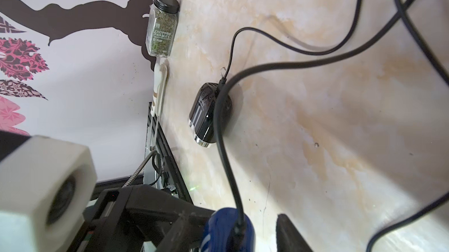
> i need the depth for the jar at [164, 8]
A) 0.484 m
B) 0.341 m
B)
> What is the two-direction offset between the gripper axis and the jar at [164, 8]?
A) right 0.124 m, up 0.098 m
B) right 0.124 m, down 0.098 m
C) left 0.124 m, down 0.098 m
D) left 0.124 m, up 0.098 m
D)
